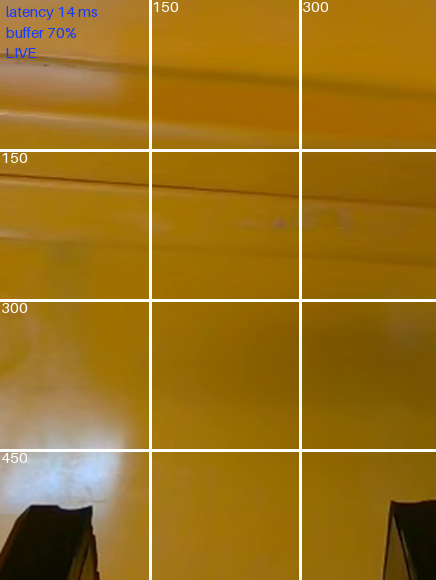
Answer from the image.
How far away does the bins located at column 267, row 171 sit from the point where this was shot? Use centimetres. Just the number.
14.6
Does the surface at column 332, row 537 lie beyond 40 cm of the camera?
no
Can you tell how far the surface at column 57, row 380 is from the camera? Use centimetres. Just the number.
24.1
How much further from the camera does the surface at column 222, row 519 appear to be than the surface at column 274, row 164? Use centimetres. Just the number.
12.2
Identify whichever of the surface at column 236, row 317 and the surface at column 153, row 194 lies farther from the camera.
surface at column 236, row 317
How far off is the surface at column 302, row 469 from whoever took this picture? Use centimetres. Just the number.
25.8
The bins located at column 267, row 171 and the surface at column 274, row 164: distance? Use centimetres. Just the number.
0.2
